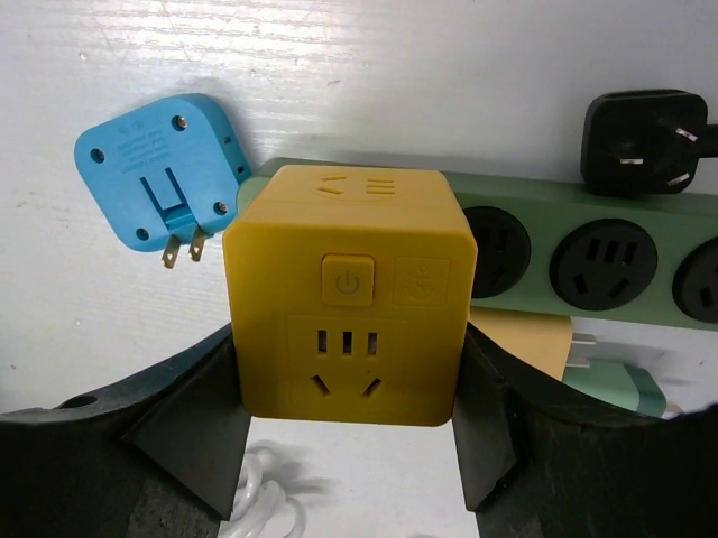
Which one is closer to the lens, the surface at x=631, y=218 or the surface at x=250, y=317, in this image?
surface at x=250, y=317
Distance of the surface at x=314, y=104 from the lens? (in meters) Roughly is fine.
0.17
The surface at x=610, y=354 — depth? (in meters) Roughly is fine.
0.21
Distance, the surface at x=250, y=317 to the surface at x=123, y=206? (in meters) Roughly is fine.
0.12
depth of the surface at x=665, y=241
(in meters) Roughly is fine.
0.15
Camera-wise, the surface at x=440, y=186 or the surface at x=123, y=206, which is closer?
surface at x=440, y=186
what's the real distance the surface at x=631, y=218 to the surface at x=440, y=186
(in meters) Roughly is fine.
0.07
